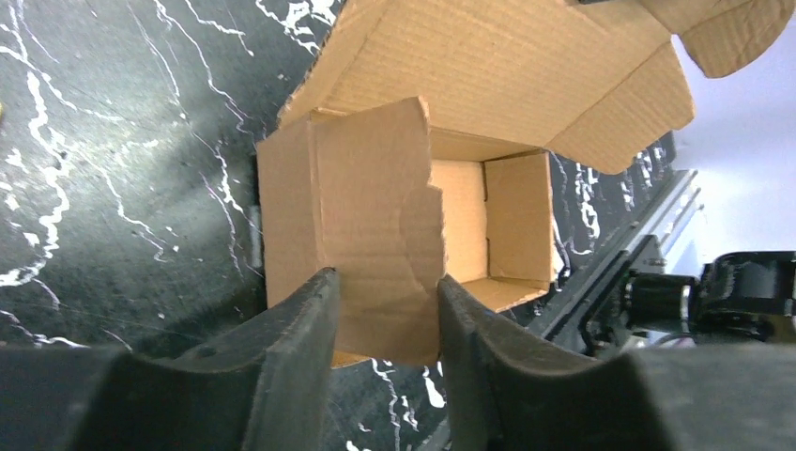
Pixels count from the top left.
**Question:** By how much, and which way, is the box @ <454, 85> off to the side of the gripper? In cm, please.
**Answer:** 3.0 cm to the right

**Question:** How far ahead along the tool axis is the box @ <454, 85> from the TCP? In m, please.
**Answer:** roughly 0.077 m

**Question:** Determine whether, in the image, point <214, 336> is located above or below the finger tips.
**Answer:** below

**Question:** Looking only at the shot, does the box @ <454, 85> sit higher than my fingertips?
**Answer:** yes

